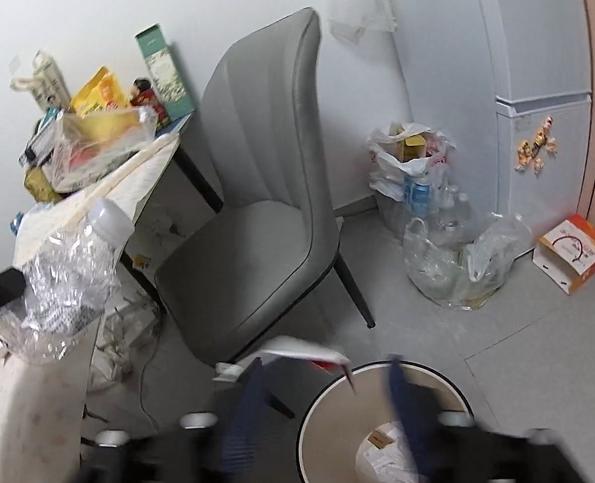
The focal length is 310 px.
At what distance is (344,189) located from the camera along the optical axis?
1.253 meters

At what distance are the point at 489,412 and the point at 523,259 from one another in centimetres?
57.1

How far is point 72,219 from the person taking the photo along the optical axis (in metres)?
0.433

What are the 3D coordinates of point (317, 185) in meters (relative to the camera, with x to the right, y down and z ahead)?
(0.033, -0.100, 0.530)

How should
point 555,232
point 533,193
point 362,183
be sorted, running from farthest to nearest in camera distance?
point 362,183 > point 555,232 > point 533,193

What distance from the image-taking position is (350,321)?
0.967 m

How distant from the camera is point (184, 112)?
910 millimetres

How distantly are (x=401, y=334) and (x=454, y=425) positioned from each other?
87.0 centimetres

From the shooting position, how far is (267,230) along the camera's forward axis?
73.2 centimetres

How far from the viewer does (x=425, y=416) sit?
0.074 meters

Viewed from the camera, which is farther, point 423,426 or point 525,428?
point 525,428

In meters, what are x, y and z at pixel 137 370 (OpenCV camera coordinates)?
(-0.733, 0.542, 1.137)

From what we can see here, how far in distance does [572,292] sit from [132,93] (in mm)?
1542

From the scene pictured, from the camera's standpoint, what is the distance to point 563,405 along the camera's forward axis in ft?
1.564

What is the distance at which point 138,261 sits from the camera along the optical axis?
3.913 feet

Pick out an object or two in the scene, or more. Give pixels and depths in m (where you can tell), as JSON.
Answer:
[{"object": "whole grey chair", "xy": [266, 222], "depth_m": 0.757}, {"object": "red-and-white scrap", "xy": [306, 353]}]

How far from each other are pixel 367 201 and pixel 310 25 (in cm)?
94.7

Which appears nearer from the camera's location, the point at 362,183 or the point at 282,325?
the point at 282,325
